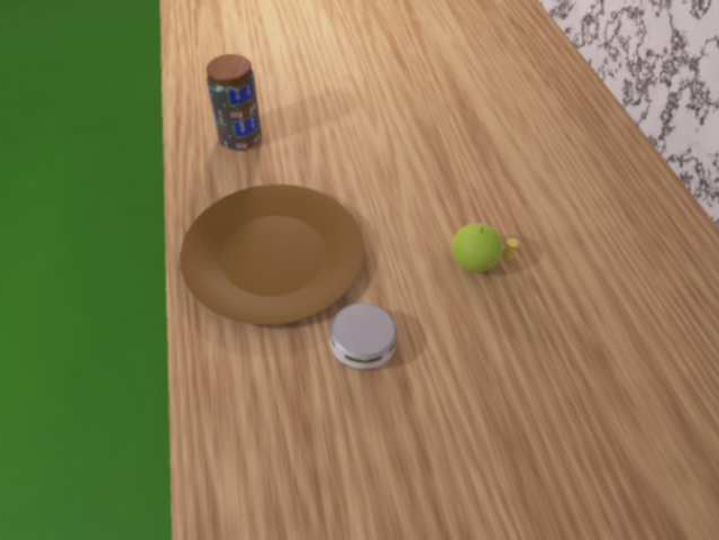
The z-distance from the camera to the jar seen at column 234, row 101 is 37.7 inches.
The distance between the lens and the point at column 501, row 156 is 41.0 inches.
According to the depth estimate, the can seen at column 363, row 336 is 30.4 inches from the camera.
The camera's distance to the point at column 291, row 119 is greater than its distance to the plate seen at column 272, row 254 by 8.0 inches.
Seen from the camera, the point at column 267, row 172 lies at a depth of 39.6 inches.
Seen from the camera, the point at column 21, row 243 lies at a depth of 82.2 inches.
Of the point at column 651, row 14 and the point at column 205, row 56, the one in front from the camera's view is the point at column 651, row 14.
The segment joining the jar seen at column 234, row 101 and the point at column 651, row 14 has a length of 26.9 inches.
